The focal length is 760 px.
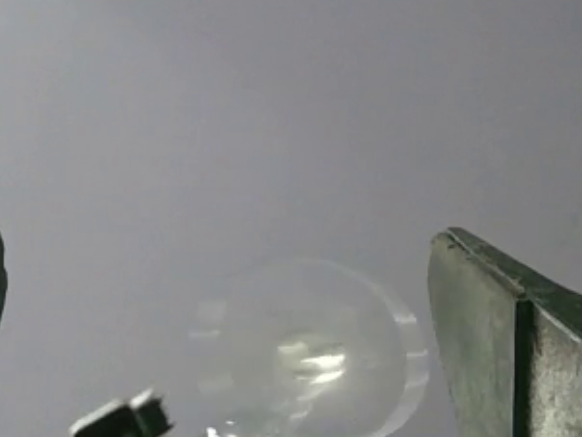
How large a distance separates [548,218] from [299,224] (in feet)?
0.925

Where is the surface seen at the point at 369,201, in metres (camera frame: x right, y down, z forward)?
(0.088, -0.021, 0.874)

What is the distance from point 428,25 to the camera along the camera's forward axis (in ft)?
2.945

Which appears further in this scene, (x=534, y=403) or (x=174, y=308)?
(x=174, y=308)

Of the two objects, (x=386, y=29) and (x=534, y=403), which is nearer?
(x=534, y=403)

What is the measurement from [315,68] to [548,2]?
29.2 centimetres

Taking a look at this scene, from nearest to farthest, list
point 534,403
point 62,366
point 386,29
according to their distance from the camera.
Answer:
1. point 534,403
2. point 62,366
3. point 386,29

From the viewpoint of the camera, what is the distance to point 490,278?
0.115m

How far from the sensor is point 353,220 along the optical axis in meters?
0.871

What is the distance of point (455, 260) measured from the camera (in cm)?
13.1

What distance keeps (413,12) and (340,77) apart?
12.1cm

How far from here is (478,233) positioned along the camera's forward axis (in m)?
0.875

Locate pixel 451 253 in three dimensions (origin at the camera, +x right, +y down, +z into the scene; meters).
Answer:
(0.028, 0.006, 0.134)

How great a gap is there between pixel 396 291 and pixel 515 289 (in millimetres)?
764

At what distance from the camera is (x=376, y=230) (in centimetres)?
87.1

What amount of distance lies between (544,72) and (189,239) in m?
0.459

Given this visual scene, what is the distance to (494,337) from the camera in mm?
113

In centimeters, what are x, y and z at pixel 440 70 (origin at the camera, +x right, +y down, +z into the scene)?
(17.5, -17.6, 89.3)

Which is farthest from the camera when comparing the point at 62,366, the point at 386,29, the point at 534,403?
the point at 386,29

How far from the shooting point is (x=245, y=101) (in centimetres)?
88.1

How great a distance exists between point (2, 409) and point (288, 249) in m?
0.360

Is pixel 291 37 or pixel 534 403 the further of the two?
pixel 291 37

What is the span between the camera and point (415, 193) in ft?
2.876
